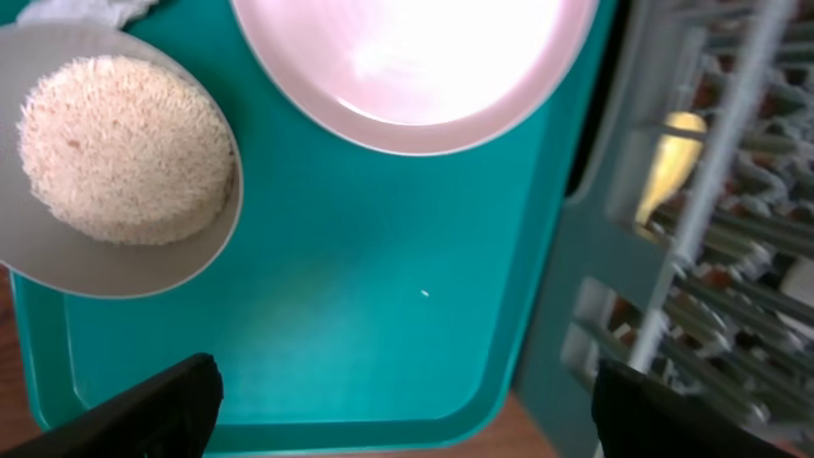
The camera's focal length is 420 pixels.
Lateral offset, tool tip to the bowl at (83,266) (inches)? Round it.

left 6 in

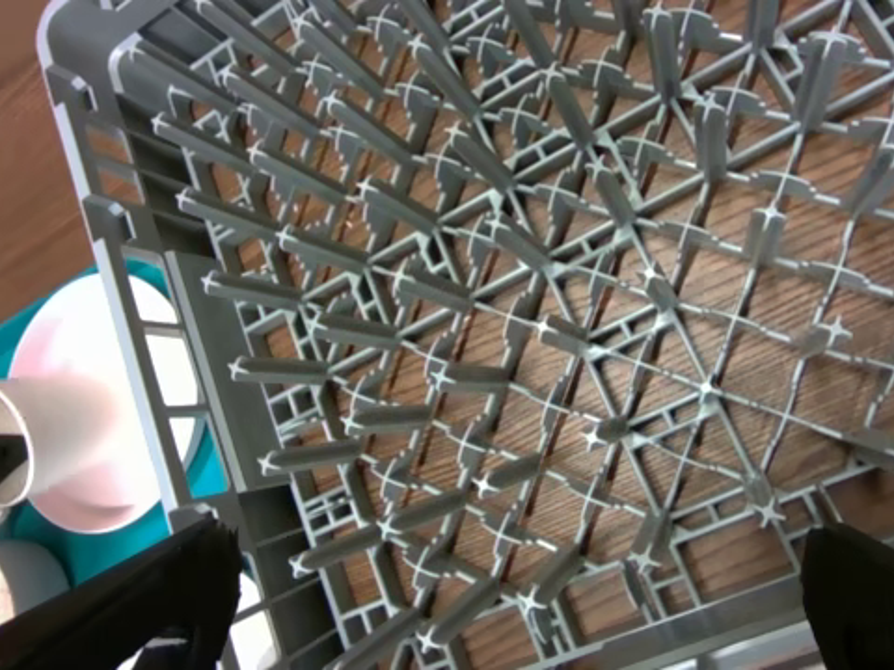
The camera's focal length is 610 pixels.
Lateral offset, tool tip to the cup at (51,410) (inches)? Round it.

left 11 in

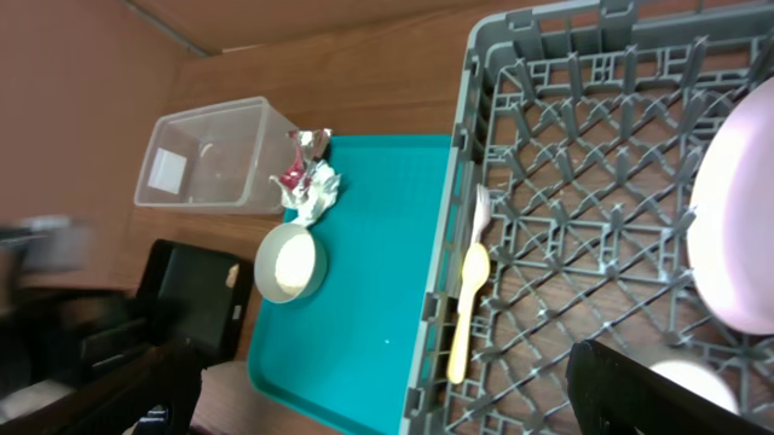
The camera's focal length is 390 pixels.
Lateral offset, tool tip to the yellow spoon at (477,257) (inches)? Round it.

right 4 in

